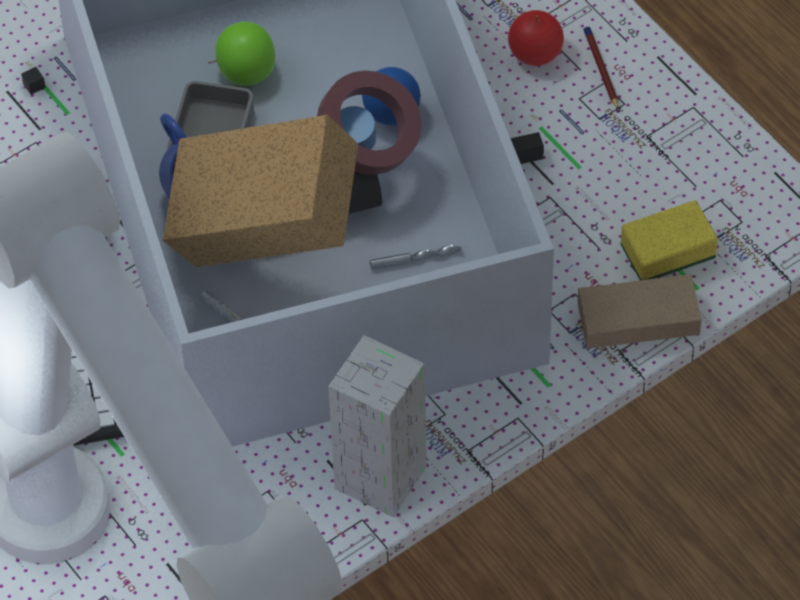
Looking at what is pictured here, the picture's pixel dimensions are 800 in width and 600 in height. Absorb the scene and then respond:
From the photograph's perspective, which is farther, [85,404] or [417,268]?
[417,268]

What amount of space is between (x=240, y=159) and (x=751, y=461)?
120.4 centimetres

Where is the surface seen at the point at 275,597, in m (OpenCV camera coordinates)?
(-0.107, 0.256, 2.958)

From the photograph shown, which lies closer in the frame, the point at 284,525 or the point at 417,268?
the point at 284,525

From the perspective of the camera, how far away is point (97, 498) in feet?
11.87

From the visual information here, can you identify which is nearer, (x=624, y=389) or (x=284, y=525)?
(x=284, y=525)

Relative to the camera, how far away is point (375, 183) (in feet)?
12.52

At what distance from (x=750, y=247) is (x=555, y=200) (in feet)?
0.74

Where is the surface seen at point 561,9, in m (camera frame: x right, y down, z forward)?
(0.189, -0.340, 4.021)

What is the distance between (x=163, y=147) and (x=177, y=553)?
20.91 inches

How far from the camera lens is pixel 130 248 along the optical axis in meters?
3.83

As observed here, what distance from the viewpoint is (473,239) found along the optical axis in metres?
3.84

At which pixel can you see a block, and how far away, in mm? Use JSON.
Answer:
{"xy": [528, 147], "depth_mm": 3877}

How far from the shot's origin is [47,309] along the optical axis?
123.97 inches

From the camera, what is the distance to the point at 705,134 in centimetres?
391.7

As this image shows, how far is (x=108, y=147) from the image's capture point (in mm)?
3781

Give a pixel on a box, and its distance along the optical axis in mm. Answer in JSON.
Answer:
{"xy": [378, 425], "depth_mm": 3499}

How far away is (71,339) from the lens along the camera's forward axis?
3005mm

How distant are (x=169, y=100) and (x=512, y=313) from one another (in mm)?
551
